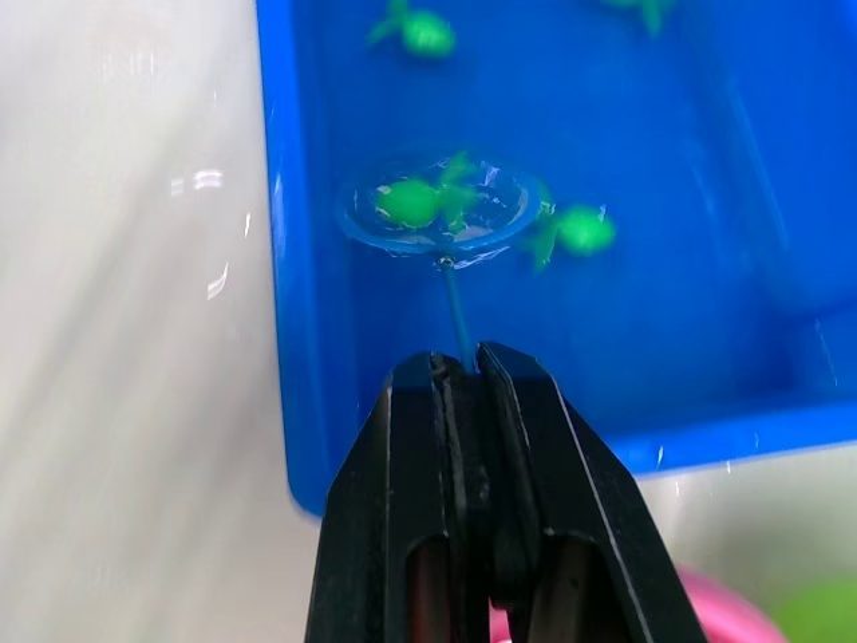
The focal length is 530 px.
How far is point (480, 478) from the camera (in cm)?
6.4
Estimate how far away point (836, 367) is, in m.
0.190
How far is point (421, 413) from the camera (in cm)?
6.9
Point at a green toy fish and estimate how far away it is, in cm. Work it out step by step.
Position in the image: (426, 34)
Edge pixels: (383, 21), (455, 39)
Size in the image = √((455 - 383)² + (39 - 21)²) = 74 px
True size ≈ 3.2 cm
Distance from the camera = focal length × true size / size in the image = 530 × 3.2 / 74 = 22.9 cm
